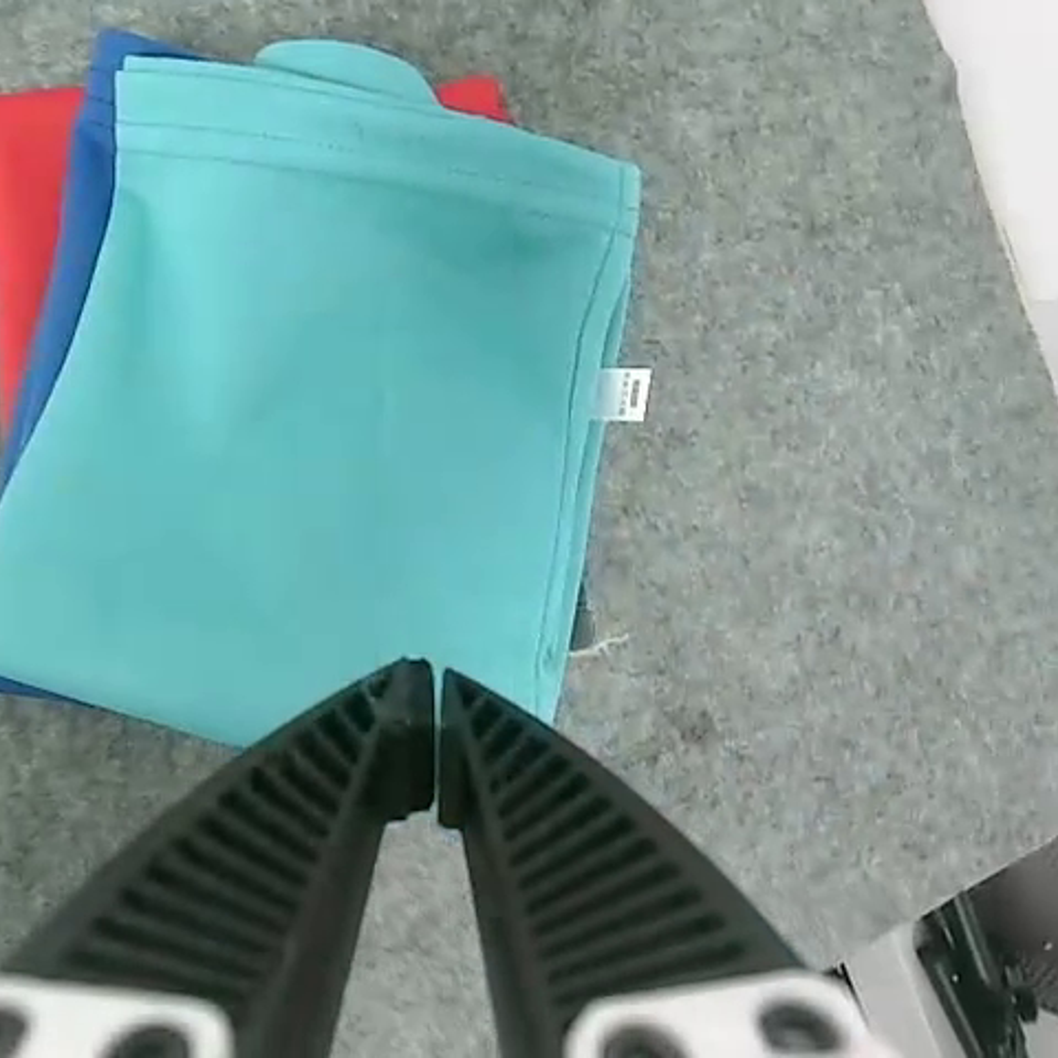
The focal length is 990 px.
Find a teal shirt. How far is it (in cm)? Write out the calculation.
Location: (307, 422)
Edges: (234, 743), (386, 54)
Span in the image = sqrt((386 - 234)^2 + (743 - 54)^2) = 706 px
Physical span: about 17.0 cm
Depth = focal length * physical span / span in the image = 990 * 17.0 / 706 = 23.8 cm
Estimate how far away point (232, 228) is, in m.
0.243
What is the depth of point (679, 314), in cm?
35.5
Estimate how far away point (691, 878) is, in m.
0.093
